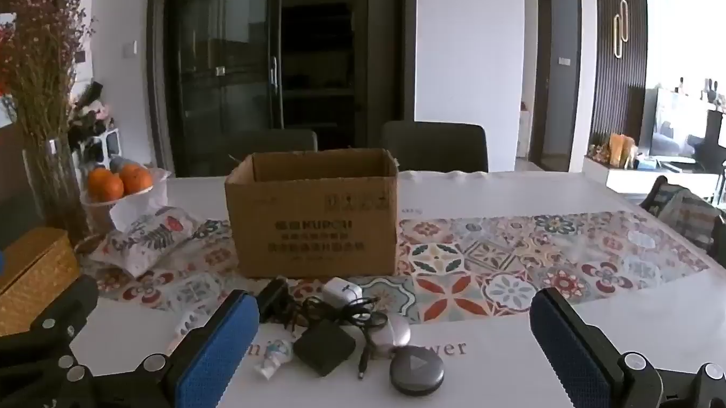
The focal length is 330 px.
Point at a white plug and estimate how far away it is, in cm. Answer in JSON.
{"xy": [338, 291], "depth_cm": 36.4}
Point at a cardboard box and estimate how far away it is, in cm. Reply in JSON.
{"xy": [306, 213], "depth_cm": 40.1}
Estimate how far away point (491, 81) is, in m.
1.619
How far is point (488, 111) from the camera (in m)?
1.680
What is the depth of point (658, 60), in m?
2.195
